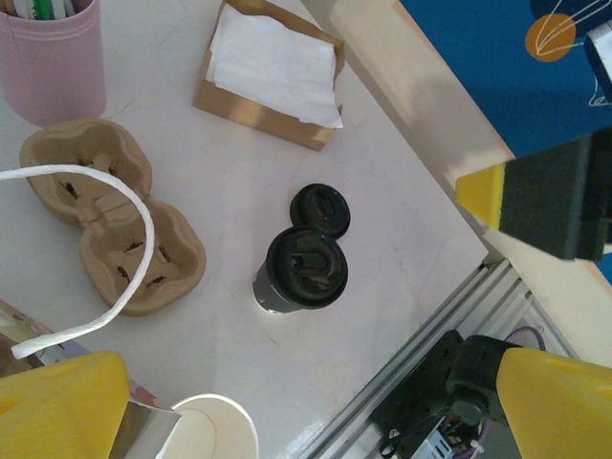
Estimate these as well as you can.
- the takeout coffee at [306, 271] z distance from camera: 37.5 centimetres
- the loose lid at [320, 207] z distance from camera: 52.7 centimetres
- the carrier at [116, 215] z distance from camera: 37.2 centimetres
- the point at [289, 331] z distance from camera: 47.3 centimetres
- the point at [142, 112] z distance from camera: 50.3 centimetres
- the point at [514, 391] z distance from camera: 8.7 centimetres
